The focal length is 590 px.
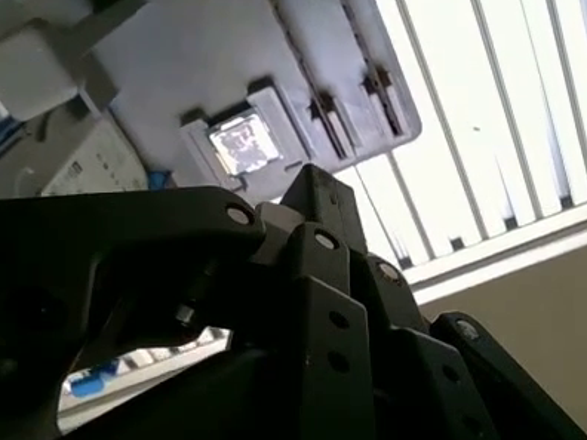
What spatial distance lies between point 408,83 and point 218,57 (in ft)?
0.382

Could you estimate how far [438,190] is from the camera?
398mm

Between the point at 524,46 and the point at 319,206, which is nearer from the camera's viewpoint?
the point at 319,206

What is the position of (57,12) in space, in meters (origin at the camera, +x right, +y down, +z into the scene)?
(-0.134, -0.118, 0.332)

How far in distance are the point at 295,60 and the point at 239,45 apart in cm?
3.4

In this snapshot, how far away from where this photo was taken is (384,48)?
340mm

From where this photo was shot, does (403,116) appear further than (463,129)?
No

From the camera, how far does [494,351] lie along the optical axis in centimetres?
11.0

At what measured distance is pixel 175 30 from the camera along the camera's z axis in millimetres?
335

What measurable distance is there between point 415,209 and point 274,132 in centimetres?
11.7

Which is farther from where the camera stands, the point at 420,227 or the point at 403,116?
the point at 420,227

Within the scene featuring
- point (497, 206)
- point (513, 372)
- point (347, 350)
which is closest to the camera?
point (347, 350)

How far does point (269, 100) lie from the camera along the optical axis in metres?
0.349

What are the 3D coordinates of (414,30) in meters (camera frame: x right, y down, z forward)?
(0.071, -0.112, 0.343)

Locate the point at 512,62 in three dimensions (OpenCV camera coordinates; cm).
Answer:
(13.3, -9.6, 35.3)

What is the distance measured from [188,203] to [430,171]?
30.7 centimetres

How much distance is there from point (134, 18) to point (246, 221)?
261 millimetres

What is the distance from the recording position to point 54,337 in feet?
0.232

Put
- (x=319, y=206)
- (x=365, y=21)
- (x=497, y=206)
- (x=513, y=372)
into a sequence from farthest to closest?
(x=497, y=206), (x=365, y=21), (x=319, y=206), (x=513, y=372)

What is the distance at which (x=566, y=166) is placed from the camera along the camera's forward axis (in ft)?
1.274

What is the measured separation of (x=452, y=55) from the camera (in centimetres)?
35.0

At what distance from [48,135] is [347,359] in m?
0.251

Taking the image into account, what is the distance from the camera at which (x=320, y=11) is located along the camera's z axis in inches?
12.95
